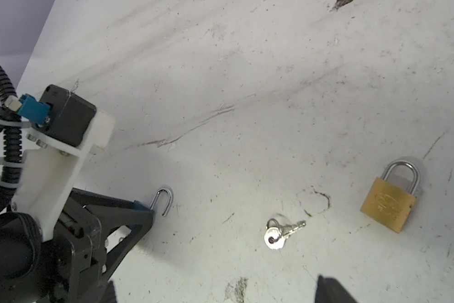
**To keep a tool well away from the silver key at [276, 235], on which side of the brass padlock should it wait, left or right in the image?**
Right.

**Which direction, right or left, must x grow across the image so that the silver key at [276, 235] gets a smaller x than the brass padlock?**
Right.

